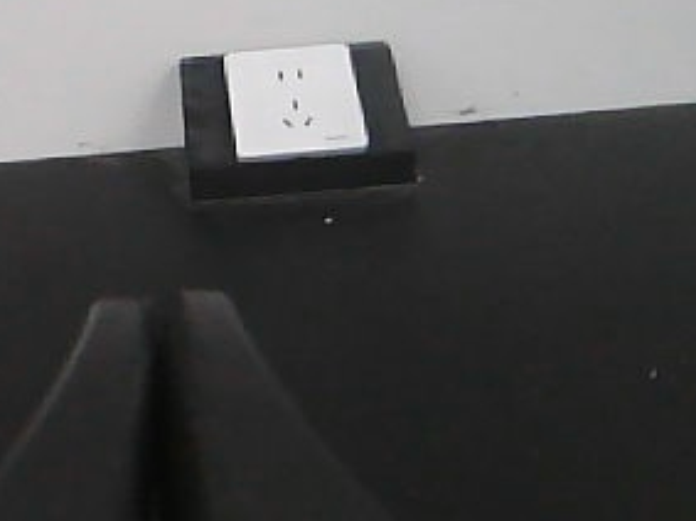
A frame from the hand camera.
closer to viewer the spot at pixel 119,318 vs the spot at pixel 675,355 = the spot at pixel 119,318
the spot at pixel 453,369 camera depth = 62 cm
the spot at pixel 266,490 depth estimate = 9 cm
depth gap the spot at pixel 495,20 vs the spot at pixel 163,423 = 74 cm
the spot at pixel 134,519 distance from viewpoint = 8 cm
